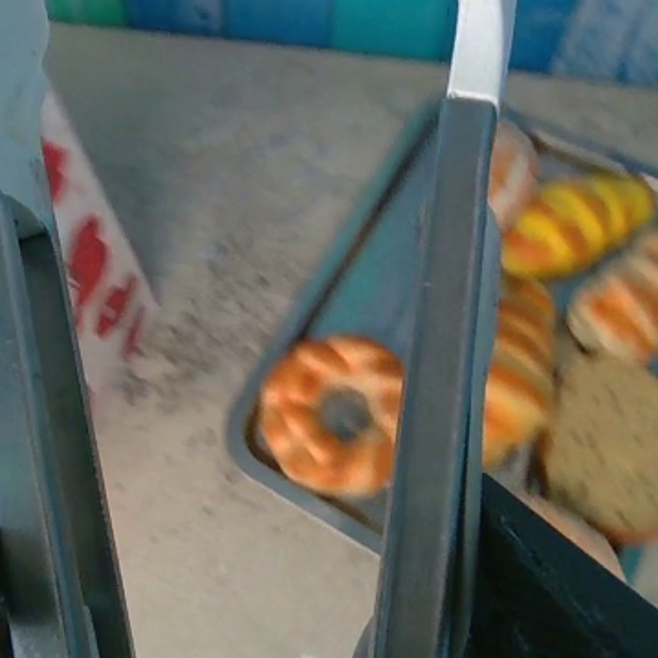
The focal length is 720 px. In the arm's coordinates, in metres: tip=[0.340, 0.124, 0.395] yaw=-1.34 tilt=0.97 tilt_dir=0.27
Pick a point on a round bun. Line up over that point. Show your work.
Round bun: at (614, 442)
Going straight down, the gripper lands at: (282, 610)
Gap right in the picture: about 0.205 m
Gap up in the picture: about 0.091 m
Picture right, in the arm's axes = (cos(yaw), sin(yaw)) = (cos(-1.34), sin(-1.34)) = (0.229, -0.973)
Picture up, in the arm's axes = (-sin(yaw), cos(yaw)) = (0.973, 0.229)
Move = gap right * picture right + gap up * picture up = 0.205 * (0.229, -0.973) + 0.091 * (0.973, 0.229) = (0.135, -0.179) m
New position = tip + move = (0.340, 0.124) + (0.135, -0.179) = (0.475, -0.055) m
Length of the move = sqrt(0.135^2 + (-0.179)^2) = 0.224 m
Lined up before the move (within 0.02 m)? 0.224 >= 0.02, so no
